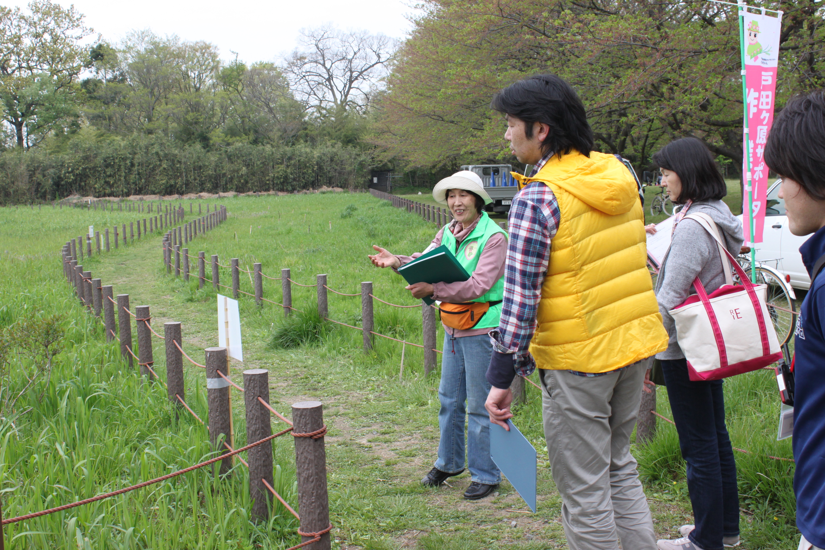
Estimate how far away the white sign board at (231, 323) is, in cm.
331.6
